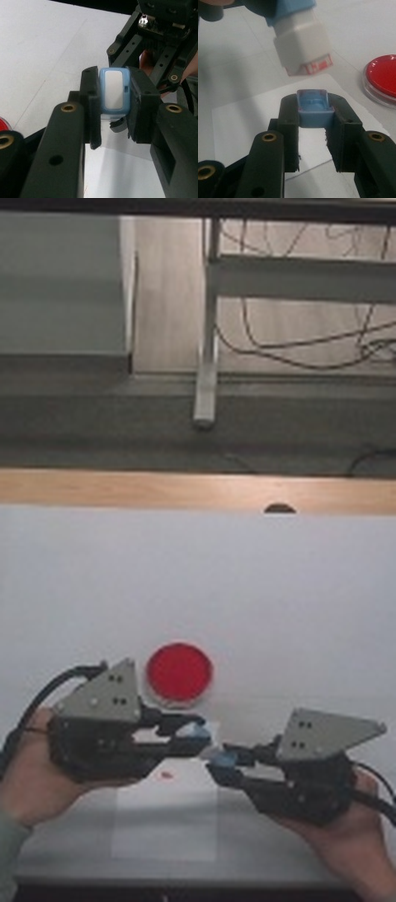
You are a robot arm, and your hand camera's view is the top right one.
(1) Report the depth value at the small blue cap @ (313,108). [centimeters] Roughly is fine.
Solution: 9 centimeters
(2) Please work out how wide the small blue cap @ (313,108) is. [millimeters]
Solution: 17 millimeters
